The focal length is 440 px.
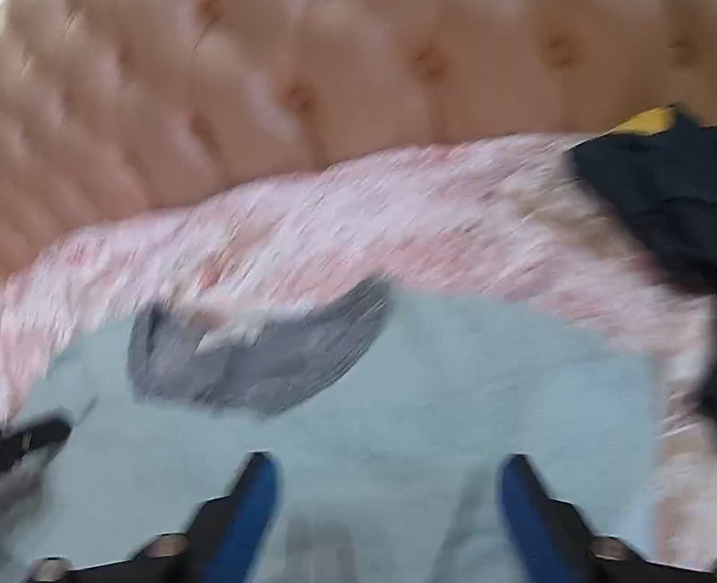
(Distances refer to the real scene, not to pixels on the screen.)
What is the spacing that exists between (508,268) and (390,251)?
7.5cm

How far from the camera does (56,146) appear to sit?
0.559 meters

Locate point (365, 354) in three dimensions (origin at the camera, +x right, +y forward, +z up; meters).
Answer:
(0.003, 0.196, -0.028)

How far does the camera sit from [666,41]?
32.3cm

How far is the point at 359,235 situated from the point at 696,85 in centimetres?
43.0

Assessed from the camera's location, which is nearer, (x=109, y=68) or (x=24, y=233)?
(x=109, y=68)

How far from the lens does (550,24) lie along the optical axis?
35.9 cm

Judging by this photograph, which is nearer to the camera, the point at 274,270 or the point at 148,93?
the point at 274,270

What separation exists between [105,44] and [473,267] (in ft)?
1.906

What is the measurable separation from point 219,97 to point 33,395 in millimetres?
392

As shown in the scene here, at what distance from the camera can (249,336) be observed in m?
0.234

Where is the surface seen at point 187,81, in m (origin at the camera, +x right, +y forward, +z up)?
(-0.216, 0.474, 0.269)

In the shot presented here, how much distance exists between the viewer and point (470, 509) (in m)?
0.125

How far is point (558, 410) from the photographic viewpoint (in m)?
0.142

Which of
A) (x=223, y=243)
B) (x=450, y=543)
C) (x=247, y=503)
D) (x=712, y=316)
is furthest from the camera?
(x=223, y=243)

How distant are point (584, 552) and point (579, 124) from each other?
18.69 inches

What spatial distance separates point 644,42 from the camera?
0.334m

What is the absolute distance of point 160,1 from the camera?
41.6 cm

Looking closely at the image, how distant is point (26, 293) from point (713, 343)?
736 mm

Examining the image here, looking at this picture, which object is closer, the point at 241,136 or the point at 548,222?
the point at 548,222

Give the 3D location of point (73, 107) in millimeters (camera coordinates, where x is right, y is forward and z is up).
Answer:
(-432, 513, 292)

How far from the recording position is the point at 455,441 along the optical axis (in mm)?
146

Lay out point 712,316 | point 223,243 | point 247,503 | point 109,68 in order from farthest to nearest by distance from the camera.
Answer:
point 109,68 > point 223,243 > point 712,316 > point 247,503
